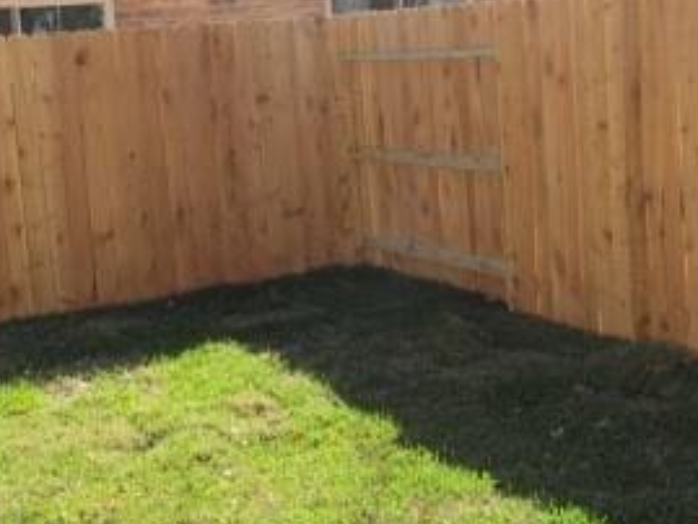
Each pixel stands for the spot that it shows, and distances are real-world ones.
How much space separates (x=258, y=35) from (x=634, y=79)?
3.42 meters

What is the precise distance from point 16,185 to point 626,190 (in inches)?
151

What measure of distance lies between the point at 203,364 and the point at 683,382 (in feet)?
7.97

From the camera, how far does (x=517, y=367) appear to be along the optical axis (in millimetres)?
6405

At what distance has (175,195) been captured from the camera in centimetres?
897

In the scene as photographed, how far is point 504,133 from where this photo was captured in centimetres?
757

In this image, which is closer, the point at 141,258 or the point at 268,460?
the point at 268,460

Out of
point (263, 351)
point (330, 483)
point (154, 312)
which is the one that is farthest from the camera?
point (154, 312)

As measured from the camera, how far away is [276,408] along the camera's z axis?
606 centimetres

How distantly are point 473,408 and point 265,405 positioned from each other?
95 cm

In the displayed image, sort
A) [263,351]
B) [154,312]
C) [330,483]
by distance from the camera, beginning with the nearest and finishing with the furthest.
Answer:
[330,483] → [263,351] → [154,312]

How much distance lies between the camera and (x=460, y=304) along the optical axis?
7.90 meters

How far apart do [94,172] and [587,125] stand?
3.36 meters

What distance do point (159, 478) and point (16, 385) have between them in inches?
75.4

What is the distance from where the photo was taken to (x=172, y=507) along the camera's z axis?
4.87 m

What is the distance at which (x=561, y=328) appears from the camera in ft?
23.4

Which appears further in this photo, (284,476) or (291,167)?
(291,167)

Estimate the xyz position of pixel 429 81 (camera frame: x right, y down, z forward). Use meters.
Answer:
(0.49, -1.10, 8.33)

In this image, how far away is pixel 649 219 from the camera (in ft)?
21.3

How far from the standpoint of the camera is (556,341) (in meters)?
6.85

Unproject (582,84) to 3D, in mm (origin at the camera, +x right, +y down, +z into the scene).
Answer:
(1160, -883, 6798)

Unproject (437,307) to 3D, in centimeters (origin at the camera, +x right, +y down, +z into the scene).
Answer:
(51, 26, 788)
